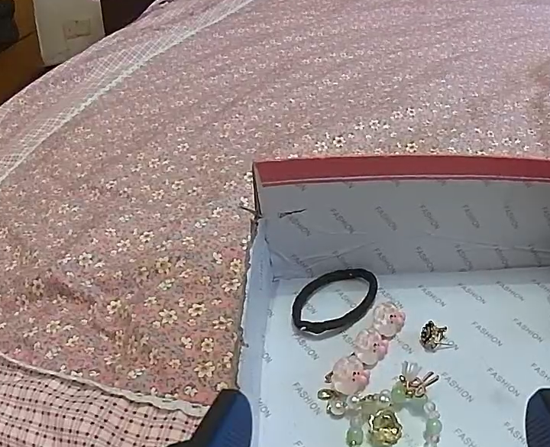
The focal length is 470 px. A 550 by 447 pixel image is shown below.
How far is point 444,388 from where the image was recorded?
0.222m

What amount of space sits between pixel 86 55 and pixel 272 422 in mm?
815

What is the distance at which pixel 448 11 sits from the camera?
93.1cm

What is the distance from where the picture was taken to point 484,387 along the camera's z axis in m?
0.218

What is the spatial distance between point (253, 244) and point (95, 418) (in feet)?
0.426

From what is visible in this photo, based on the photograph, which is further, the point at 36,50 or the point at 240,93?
the point at 36,50

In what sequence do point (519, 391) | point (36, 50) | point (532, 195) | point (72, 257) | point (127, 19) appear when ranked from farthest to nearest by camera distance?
point (36, 50) → point (127, 19) → point (72, 257) → point (532, 195) → point (519, 391)

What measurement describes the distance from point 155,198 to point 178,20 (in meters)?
0.742

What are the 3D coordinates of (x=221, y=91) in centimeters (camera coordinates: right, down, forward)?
(-7.3, -16.7, 57.9)

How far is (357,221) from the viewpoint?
276mm

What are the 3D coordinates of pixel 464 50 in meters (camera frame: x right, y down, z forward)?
(0.292, -0.292, 0.686)

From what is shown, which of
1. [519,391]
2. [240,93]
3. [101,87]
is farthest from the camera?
[101,87]

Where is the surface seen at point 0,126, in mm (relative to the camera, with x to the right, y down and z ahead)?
(-412, -151, 597)

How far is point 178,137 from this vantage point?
47.9 centimetres

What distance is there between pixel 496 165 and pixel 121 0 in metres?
1.834

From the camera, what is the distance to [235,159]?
42.4 cm

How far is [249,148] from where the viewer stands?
440 mm

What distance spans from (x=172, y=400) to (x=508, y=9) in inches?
45.76

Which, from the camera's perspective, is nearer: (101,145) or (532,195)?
(532,195)

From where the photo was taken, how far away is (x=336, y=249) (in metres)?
0.290

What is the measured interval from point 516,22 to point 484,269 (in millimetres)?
850

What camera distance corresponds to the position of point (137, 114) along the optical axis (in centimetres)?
54.7

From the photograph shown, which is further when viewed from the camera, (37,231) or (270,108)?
(270,108)
